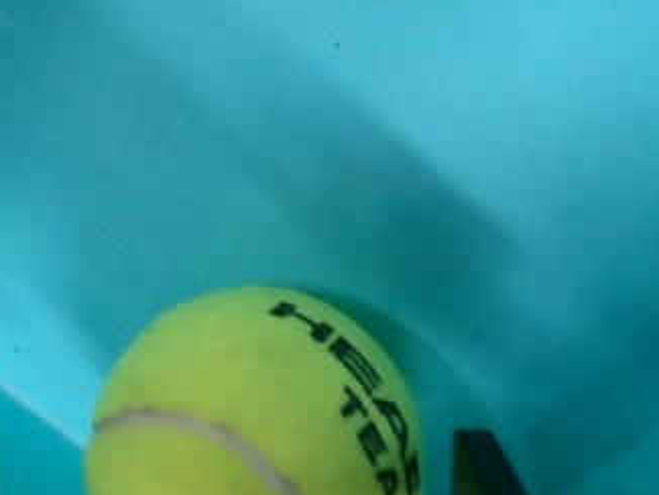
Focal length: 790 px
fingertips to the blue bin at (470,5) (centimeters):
10.1
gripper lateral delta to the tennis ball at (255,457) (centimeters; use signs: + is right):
0.7
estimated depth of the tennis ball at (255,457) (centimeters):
12.7
